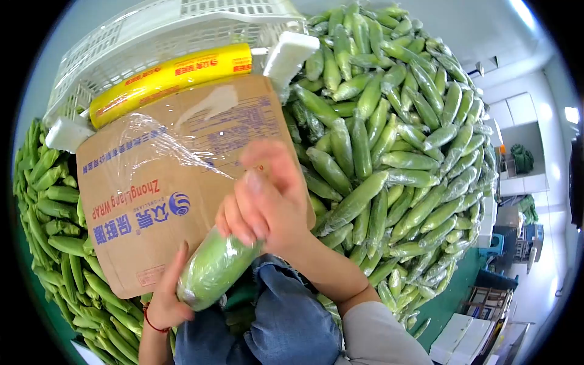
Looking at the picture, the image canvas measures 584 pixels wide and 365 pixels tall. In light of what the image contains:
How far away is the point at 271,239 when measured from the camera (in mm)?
154

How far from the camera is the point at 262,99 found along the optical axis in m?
0.344

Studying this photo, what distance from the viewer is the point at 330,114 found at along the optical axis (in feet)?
1.862

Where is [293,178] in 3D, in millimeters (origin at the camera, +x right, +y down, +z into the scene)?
(-4, -3, 164)

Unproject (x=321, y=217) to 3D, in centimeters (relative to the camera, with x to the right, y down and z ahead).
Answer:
(7.3, 11.3, 59.1)

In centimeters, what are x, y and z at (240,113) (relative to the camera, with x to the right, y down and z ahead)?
(-10.9, -13.0, 32.5)

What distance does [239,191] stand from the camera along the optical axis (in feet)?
0.492

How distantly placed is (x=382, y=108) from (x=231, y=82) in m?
0.453

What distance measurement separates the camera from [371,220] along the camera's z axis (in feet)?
2.013

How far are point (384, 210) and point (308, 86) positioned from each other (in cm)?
49.0

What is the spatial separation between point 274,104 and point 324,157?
23.2cm

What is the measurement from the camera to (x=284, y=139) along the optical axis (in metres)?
0.356

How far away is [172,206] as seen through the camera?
266mm

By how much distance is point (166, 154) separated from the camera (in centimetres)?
26.5

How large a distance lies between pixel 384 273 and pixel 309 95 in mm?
708

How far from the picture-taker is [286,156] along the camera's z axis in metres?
0.154

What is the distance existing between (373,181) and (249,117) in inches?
15.91

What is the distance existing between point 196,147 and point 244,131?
0.093 m
